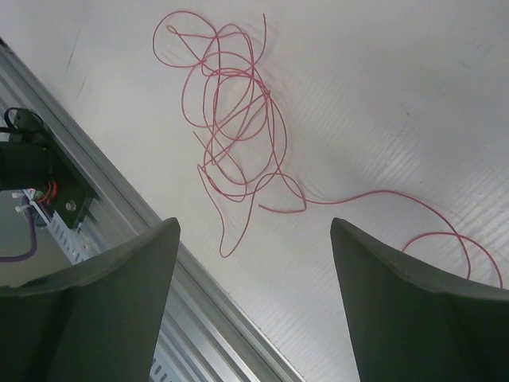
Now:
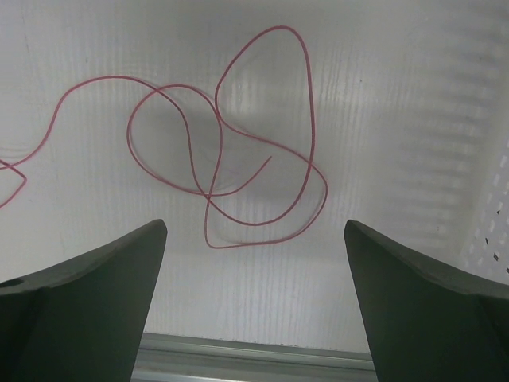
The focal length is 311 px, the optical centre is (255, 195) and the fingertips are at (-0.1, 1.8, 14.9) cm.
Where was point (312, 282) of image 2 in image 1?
out of view
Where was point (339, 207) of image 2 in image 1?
out of view
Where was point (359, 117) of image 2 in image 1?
out of view
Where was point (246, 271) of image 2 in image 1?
out of view
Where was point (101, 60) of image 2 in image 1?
[429, 190]
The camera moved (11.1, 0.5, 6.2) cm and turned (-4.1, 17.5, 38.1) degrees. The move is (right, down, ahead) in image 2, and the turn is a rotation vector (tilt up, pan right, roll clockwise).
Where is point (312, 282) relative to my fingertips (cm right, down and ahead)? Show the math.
Match in image 1: out of view, so can't triangulate
Depth ≈ 21.4 cm
Right of the camera = (x − centre x) × depth ÷ focal length = (312 − 255) × 21.4 ÷ 311 = 3.9 cm
Down from the camera = (y − centre y) × depth ÷ focal length = (282 − 195) × 21.4 ÷ 311 = 6.0 cm
From the fingertips = (right, down, depth) − fingertips = (3.9, 6.0, 21.4) − (-0.1, 1.8, 14.9) = (4.0, 4.2, 6.5) cm
Would closing now pinch that exact spot? no
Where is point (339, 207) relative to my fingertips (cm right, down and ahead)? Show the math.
Match in image 1: out of view, so can't triangulate
Depth ≈ 19.5 cm
Right of the camera = (x − centre x) × depth ÷ focal length = (339 − 255) × 19.5 ÷ 311 = 5.3 cm
Down from the camera = (y − centre y) × depth ÷ focal length = (207 − 195) × 19.5 ÷ 311 = 0.8 cm
From the fingertips = (right, down, depth) − fingertips = (5.3, 0.8, 19.5) − (-0.1, 1.8, 14.9) = (5.4, -1.0, 4.6) cm
Would closing now pinch that exact spot? no
